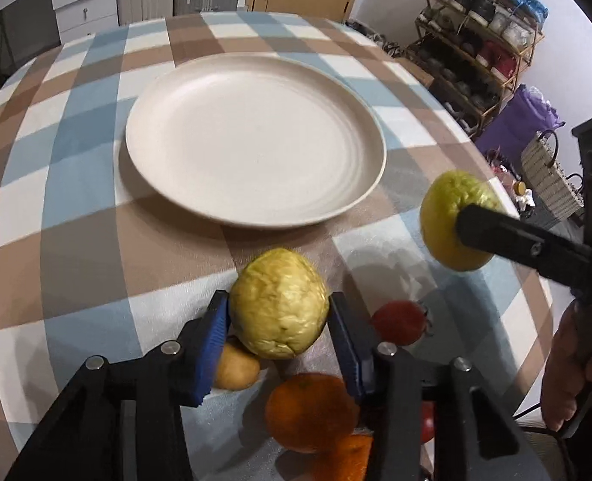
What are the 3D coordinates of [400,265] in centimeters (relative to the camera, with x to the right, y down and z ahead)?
(7.2, 1.8, 17.3)

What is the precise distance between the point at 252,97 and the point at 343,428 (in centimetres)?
24.3

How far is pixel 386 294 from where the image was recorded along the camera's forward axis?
16.0 cm

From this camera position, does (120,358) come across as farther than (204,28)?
No

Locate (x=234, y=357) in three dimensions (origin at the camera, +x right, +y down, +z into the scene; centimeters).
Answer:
(-2.6, 5.0, 10.4)

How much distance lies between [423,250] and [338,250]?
73mm

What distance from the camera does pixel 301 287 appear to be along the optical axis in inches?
4.06

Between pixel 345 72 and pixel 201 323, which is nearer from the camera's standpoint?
pixel 201 323

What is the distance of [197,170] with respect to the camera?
0.16m

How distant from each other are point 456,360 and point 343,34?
0.53m

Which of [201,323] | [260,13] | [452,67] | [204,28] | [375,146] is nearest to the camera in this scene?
[201,323]

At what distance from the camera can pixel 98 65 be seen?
0.649 ft

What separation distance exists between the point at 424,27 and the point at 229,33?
1516 mm

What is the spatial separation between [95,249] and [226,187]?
0.09 m

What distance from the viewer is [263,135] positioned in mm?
190

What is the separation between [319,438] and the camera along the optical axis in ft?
0.28

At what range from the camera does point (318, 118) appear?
214 millimetres

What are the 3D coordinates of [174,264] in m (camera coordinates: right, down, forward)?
(-0.066, 0.014, 0.134)

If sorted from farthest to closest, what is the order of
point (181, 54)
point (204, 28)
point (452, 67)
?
point (452, 67) > point (204, 28) > point (181, 54)

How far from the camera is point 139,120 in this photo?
148 mm

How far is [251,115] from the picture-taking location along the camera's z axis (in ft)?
0.65

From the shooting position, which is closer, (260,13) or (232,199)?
(232,199)

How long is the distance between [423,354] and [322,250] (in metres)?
0.10
